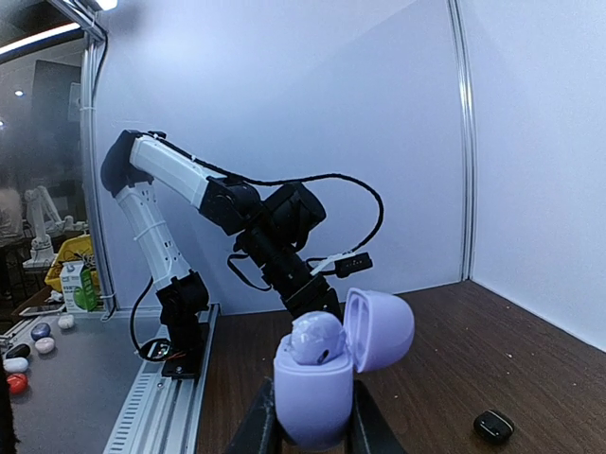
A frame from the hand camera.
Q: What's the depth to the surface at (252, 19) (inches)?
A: ~26.5in
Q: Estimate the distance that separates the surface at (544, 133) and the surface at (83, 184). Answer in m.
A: ~1.088m
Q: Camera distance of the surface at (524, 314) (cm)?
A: ~60.2cm
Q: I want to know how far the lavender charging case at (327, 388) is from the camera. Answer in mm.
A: ~67mm
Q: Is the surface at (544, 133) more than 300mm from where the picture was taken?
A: yes
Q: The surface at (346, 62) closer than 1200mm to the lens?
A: yes
